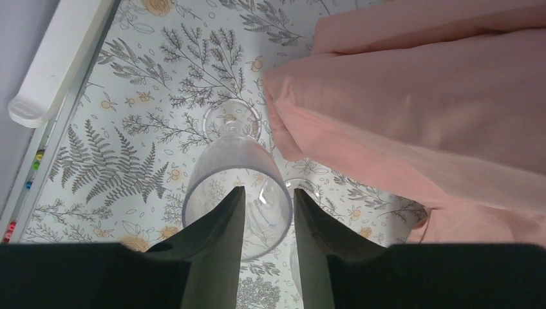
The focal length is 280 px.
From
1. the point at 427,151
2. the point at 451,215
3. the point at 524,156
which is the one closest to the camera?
the point at 524,156

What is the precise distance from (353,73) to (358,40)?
0.029 meters

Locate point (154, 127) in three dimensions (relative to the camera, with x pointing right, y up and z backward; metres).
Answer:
(-0.139, 0.034, -0.321)

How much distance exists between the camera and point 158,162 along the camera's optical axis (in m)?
0.334

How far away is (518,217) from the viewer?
0.868 ft

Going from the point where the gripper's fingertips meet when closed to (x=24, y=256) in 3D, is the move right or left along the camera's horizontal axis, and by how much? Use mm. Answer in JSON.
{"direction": "left", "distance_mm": 27}

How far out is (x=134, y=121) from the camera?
0.315 meters

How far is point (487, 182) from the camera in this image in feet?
0.395

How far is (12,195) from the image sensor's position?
0.318 metres

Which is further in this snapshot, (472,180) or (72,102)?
(72,102)

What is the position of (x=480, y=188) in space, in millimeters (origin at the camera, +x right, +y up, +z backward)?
(103, -15, -137)

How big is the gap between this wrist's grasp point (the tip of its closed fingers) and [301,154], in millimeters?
189

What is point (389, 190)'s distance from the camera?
0.318 m

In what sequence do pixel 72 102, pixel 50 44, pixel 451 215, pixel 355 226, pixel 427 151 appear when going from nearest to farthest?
1. pixel 427 151
2. pixel 50 44
3. pixel 72 102
4. pixel 451 215
5. pixel 355 226

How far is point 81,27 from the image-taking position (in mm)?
261

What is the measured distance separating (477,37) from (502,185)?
0.061 meters

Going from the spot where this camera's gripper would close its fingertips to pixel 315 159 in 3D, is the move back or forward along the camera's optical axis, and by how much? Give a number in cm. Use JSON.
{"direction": "forward", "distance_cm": 14.6}

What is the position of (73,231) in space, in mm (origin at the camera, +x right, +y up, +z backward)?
(-253, -93, -343)

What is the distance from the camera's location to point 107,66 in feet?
0.965

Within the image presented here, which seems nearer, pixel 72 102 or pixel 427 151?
pixel 427 151

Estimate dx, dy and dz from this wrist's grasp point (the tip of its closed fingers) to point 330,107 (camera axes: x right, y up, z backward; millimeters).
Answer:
(38, 51, -28)

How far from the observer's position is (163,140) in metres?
0.327

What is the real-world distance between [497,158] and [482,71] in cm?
3.1

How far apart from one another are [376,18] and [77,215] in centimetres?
38.4

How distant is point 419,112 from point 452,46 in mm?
29

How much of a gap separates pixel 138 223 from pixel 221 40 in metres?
0.249

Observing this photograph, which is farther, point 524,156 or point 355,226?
point 355,226
